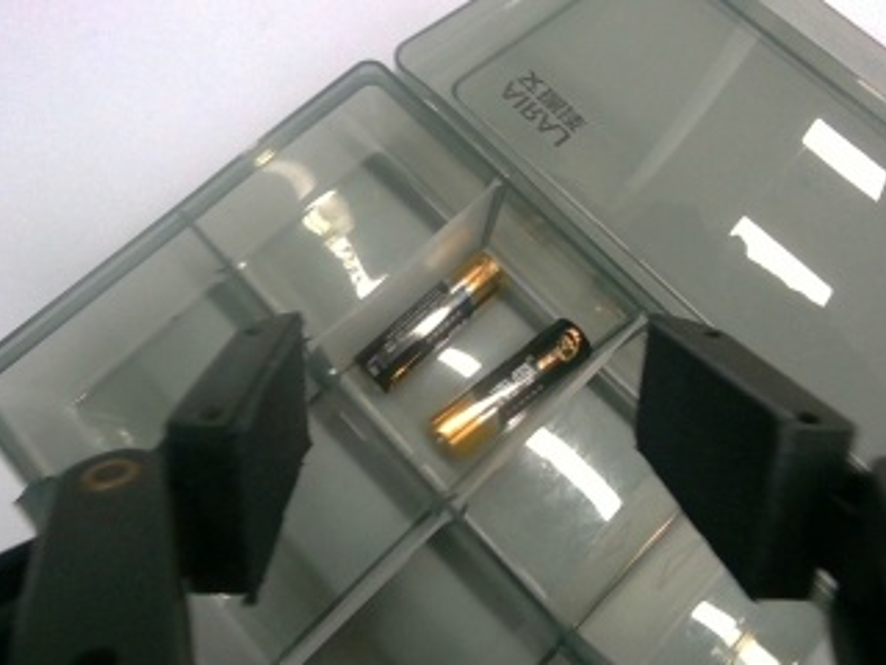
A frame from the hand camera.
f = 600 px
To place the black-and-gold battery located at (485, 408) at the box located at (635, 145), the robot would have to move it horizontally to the right in the image.
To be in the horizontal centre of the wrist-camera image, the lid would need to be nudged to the left.
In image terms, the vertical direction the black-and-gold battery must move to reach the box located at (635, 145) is up.
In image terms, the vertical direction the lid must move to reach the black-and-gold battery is down.
